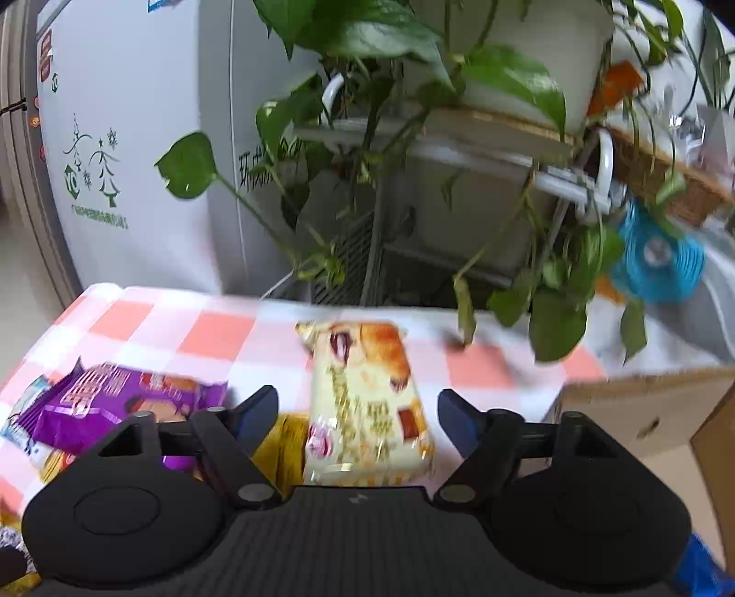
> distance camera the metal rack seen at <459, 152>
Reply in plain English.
Roughly 0.188 meters.
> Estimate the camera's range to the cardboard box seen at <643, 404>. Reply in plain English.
Close to 0.124 meters.
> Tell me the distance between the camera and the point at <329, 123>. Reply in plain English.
That's 0.218 meters.
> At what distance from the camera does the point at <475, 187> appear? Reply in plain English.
Depth: 0.409 meters.
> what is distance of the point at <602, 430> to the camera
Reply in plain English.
Depth: 0.070 meters.
